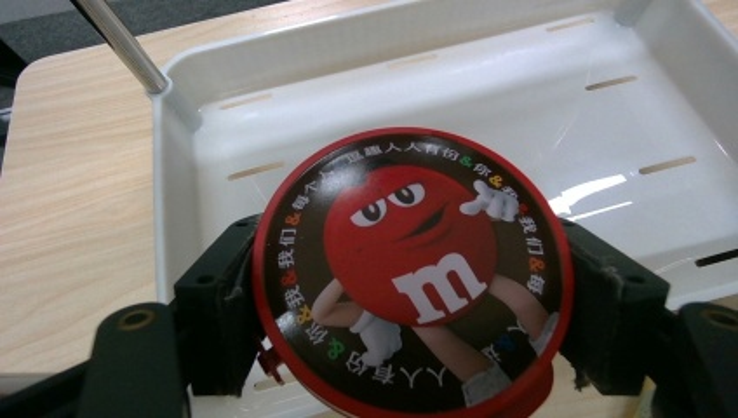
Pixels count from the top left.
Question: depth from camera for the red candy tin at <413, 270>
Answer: 7.7 cm

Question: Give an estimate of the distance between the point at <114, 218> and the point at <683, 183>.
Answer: 35.9 cm

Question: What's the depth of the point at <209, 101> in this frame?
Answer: 24.8 cm

